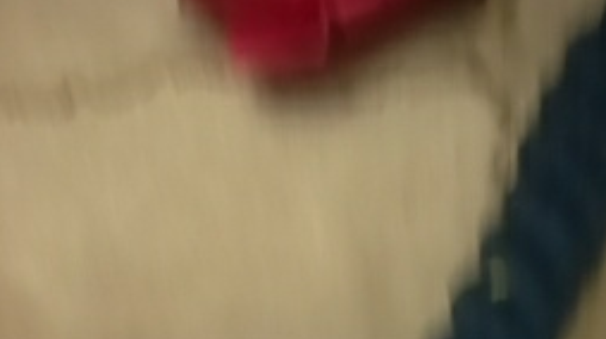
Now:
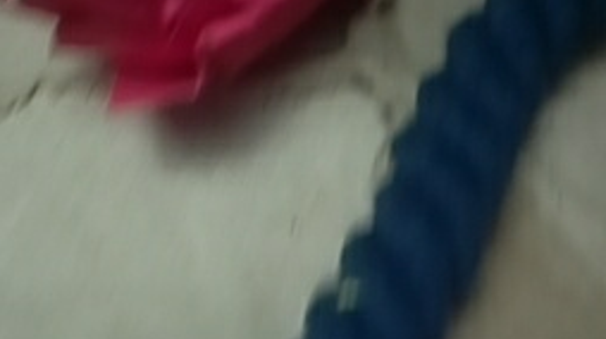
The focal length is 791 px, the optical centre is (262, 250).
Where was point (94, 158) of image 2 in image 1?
[215, 133]
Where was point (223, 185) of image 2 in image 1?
[341, 162]
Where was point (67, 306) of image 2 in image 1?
[186, 276]
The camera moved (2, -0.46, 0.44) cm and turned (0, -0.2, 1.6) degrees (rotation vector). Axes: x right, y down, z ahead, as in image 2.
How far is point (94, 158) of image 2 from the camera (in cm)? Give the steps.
In image 1: (215, 133)
Lens distortion: small
Without the rotation = (215, 133) rotated by (0, 0.2, -1.6) degrees = (215, 134)
Parallax in x = 215 - 94 = 121 px
Pixels from centre = 215 - 262 = -47 px
Depth = (focal length * move right - pixels from centre * move ahead) / parallax = (791 * 2 - (-47) * 0.44) / 121 = (1582 - (-20.68)) / 121 = 1602.68 / 121 = 13.2 cm
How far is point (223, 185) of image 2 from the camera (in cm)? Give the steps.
In image 1: (341, 162)
Lens distortion: small
Without the rotation = (341, 162) rotated by (0, 0.2, -1.6) degrees = (341, 160)
Parallax in x = 341 - 223 = 118 px
Pixels from centre = 341 - 262 = 79 px
Depth = (focal length * move right - pixels from centre * move ahead) / parallax = (791 * 2 - 79 * 0.44) / 118 = (1582 - 34.76) / 118 = 1547.24 / 118 = 13.1 cm
